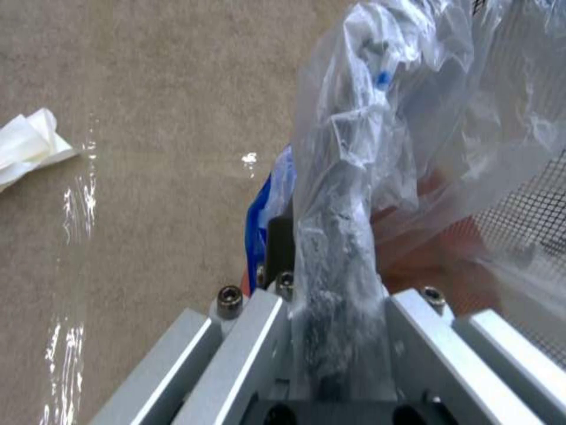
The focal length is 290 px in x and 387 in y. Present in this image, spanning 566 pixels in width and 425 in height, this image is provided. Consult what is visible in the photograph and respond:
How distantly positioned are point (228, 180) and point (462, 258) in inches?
15.72

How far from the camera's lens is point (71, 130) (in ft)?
1.537

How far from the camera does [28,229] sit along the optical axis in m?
0.401

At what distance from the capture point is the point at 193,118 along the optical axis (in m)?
0.551

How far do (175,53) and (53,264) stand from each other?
36.9 cm

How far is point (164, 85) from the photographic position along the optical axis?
1.825ft

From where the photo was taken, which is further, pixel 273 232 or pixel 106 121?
pixel 106 121

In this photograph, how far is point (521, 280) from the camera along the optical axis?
18.7 centimetres

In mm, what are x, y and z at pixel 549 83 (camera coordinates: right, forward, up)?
(128, 138, 46)

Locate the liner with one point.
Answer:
[377,129]

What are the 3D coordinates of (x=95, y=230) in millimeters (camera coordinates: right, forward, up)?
(-278, 428, -22)

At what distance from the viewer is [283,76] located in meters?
0.669

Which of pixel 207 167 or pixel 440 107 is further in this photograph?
pixel 207 167

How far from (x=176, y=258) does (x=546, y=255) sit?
429 millimetres

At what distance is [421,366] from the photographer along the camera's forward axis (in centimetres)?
7.5

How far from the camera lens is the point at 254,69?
0.647 metres

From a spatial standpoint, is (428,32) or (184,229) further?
(184,229)

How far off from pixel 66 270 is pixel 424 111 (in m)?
0.463
